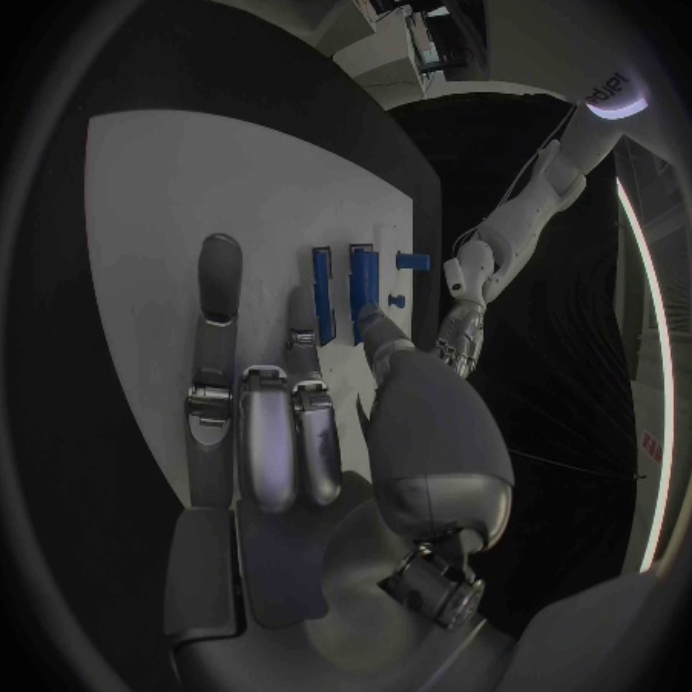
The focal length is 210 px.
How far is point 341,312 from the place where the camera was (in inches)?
6.35

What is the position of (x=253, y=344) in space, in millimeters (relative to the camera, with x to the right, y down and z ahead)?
(-54, -1, 114)

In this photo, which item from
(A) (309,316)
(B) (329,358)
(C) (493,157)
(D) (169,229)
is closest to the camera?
(D) (169,229)

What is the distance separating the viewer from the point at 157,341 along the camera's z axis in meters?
0.07

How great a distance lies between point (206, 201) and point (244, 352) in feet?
0.22

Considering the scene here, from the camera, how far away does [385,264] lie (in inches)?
9.26

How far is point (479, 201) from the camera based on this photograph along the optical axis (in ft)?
3.06

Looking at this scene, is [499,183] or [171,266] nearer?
[171,266]

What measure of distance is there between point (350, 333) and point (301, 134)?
132mm

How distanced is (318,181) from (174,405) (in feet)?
0.49

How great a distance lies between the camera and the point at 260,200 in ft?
0.34

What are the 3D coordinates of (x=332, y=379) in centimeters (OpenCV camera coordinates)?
(-1.3, 2.5, 18.7)

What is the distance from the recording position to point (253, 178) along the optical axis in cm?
9.7

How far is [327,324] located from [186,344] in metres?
0.10

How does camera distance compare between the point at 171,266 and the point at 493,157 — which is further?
the point at 493,157

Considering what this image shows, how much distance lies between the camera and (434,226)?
0.50 meters

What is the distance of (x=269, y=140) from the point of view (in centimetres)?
9.9

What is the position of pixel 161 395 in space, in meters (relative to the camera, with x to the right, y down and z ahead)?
(-0.085, 0.018, 0.071)

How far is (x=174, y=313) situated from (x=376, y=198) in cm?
21.9

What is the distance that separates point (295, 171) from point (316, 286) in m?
0.07

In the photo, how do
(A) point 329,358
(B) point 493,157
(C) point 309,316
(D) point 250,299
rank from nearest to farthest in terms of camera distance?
(D) point 250,299, (C) point 309,316, (A) point 329,358, (B) point 493,157

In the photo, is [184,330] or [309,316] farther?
[309,316]

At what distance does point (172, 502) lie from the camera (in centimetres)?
7.6
